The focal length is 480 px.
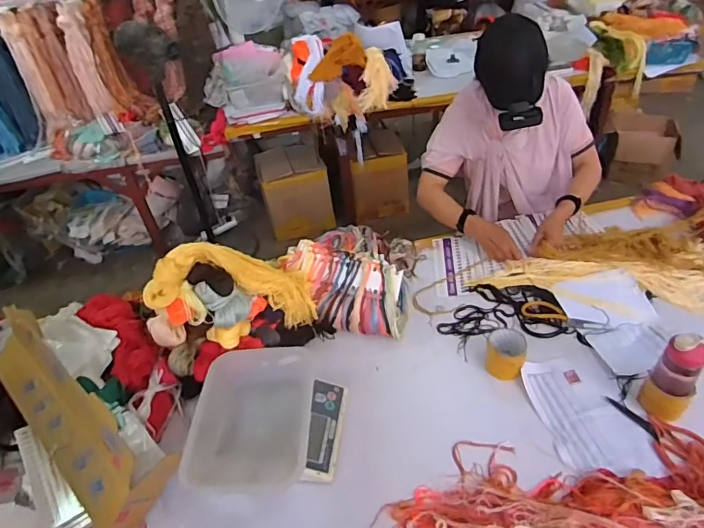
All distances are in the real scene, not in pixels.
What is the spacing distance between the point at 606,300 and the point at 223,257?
36.29 inches

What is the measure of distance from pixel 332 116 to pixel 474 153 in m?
1.00

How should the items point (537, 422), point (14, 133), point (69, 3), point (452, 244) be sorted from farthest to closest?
point (14, 133), point (69, 3), point (452, 244), point (537, 422)

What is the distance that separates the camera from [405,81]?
240.5 cm

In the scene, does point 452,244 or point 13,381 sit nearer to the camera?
point 13,381

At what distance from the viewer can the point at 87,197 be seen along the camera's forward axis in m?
2.61

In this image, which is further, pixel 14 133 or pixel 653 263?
pixel 14 133

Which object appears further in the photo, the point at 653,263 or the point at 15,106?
the point at 15,106

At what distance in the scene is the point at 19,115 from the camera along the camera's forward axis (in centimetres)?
233.0

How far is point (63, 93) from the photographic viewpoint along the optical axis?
7.523 feet

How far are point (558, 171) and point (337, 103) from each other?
1105mm

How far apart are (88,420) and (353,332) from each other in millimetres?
545

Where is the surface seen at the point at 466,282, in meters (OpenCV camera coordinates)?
(0.307, 0.049, 1.262)

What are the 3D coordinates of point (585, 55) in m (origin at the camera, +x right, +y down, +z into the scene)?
(1.219, -1.085, 2.419)

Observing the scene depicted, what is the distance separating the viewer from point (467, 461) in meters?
0.90

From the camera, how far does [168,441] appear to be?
3.293 ft

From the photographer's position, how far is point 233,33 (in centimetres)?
244.9

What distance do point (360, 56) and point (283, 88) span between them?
1.386 ft

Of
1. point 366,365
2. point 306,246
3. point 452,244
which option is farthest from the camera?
point 452,244

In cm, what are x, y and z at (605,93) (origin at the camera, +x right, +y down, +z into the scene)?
(134.0, -89.9, 244.2)

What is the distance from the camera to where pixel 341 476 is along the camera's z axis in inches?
34.83

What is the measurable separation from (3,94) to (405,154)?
6.137ft

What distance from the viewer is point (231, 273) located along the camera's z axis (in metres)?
0.99
